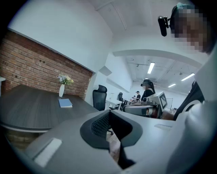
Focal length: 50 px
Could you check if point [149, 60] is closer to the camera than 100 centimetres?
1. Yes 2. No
2. No
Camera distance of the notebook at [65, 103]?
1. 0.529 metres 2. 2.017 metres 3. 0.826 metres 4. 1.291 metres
1. 0.529 metres
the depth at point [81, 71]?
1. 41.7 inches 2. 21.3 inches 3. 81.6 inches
1. 41.7 inches
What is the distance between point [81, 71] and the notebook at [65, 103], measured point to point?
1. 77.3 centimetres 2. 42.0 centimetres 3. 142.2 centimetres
1. 77.3 centimetres
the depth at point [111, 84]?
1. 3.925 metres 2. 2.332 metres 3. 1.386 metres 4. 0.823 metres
2. 2.332 metres
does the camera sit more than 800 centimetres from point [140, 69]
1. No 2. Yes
1. No
